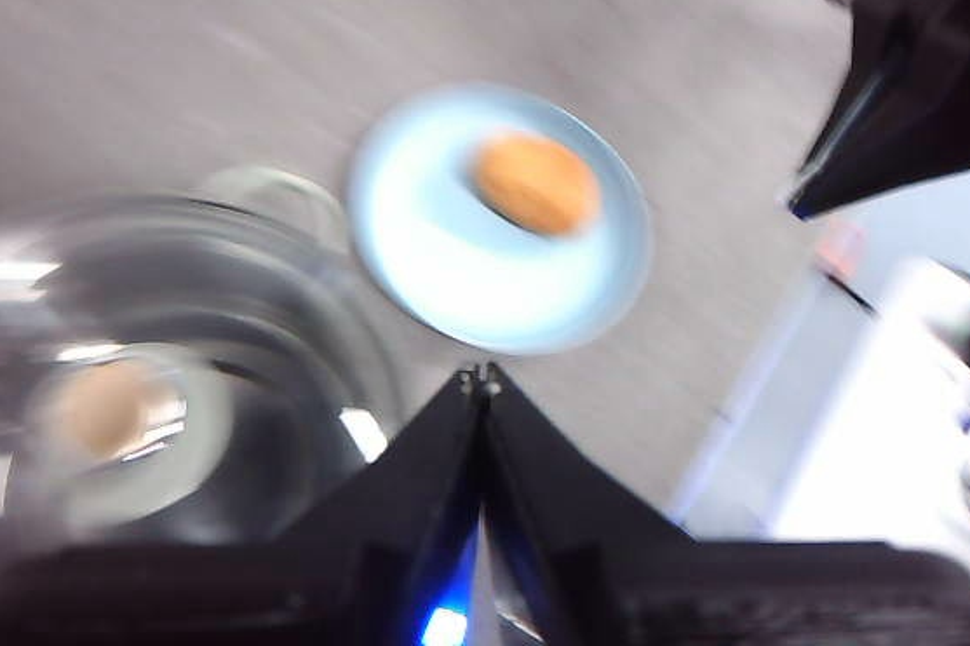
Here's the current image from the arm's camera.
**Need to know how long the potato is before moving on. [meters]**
0.095 metres

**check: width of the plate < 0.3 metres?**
Yes

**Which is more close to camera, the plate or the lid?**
The lid

